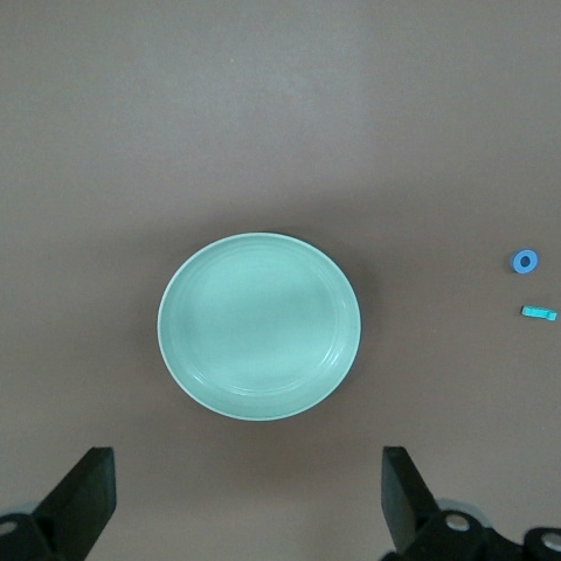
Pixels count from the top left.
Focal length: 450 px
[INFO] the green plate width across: 196mm
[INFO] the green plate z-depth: 459mm
